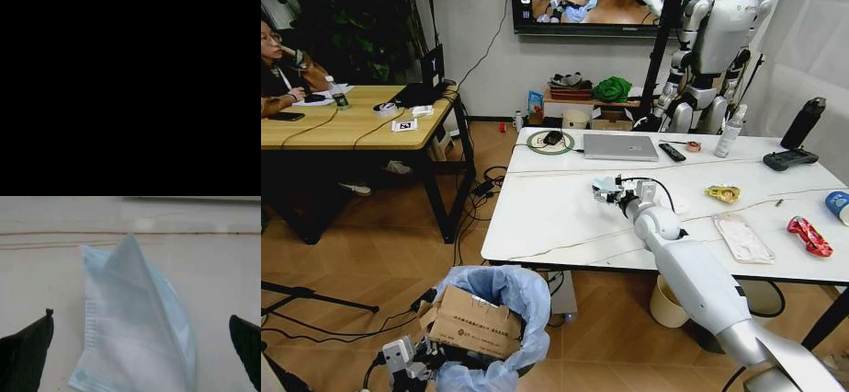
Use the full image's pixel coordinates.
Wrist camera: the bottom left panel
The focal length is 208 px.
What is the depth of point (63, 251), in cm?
25.5
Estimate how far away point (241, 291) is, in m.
0.193
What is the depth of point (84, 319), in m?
0.189
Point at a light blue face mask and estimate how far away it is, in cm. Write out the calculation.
Position in the image: (137, 348)
Opposite edges: (84, 322), (191, 332)
Span in pixels = √((191 - 84)² + (332 - 322)²) = 107 px
Actual span ≈ 9.0 cm
Distance from the camera = focal length × actual span / span in pixels = 208 × 9.0 / 107 = 17.5 cm
